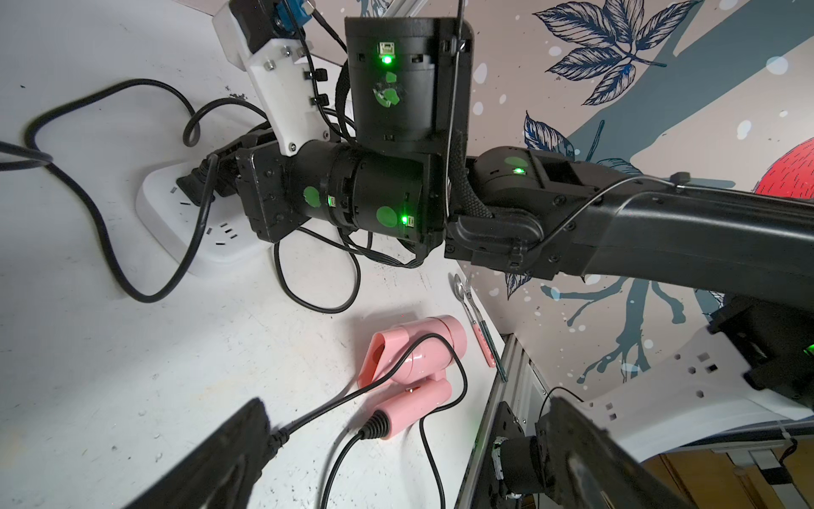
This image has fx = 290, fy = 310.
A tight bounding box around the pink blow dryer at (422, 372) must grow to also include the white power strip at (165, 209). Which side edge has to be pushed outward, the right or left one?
left

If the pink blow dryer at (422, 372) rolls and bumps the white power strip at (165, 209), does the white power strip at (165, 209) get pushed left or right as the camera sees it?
left

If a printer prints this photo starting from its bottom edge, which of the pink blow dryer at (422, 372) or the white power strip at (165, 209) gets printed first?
the pink blow dryer

